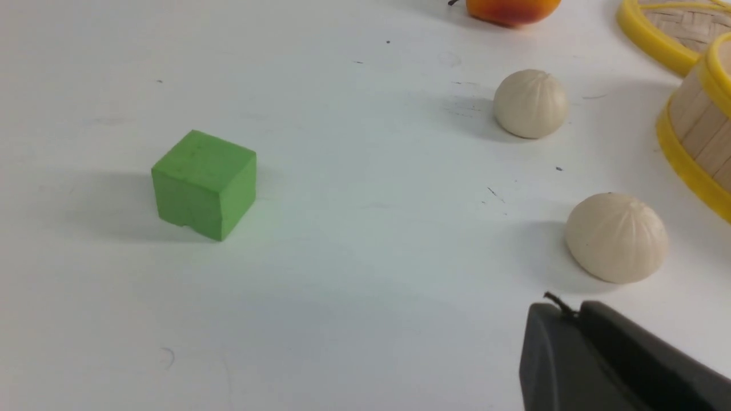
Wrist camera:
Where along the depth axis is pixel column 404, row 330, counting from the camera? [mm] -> around 236 millimeters
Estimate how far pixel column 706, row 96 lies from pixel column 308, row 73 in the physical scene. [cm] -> around 27.6 centimeters
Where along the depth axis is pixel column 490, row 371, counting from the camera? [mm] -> around 228 millimeters
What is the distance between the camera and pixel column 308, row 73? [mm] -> around 375 millimeters
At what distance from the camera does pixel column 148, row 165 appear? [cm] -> around 28.1 centimeters
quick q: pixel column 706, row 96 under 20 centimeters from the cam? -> no
